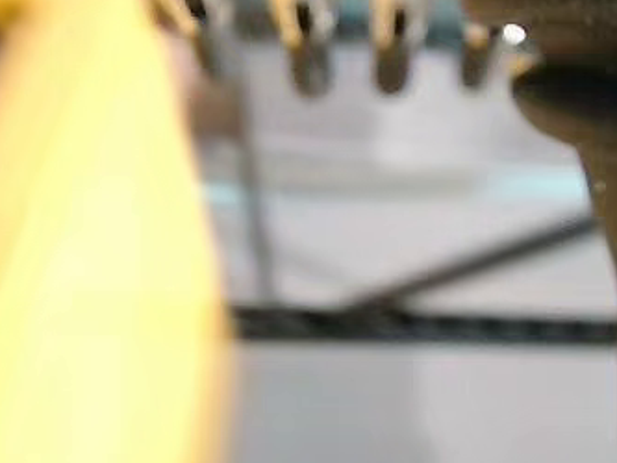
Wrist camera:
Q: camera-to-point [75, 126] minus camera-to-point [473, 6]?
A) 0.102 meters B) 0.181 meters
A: B
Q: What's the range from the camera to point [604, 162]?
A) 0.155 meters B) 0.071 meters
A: B
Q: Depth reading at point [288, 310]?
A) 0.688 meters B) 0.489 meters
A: A
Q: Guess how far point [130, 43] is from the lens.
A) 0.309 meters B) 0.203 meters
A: A
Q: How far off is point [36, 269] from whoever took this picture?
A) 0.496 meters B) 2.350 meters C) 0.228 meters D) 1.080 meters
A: C
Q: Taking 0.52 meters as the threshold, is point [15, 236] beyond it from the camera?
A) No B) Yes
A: A
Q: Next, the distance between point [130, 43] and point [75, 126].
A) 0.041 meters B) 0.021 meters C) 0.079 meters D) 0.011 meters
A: C
